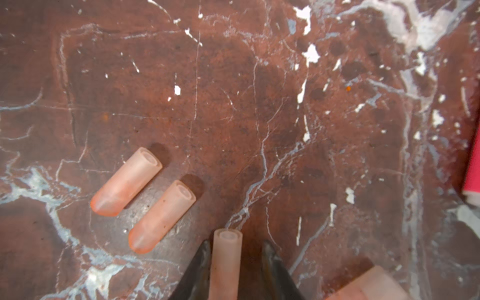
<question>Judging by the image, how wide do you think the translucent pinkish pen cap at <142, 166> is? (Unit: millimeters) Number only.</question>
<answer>15</answer>
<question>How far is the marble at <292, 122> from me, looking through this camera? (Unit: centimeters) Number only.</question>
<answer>10.1</answer>
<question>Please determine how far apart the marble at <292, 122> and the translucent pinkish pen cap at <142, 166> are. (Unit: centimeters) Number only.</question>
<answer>8.8</answer>
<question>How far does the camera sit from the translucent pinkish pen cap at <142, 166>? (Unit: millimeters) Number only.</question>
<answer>90</answer>
